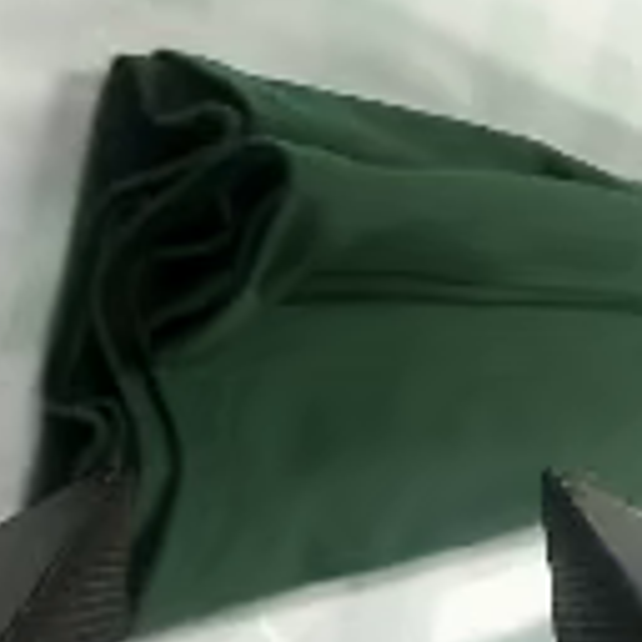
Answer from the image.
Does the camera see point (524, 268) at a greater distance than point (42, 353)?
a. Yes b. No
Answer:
a
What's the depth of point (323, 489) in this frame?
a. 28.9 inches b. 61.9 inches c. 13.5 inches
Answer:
c
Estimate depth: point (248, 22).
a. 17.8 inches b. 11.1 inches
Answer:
b
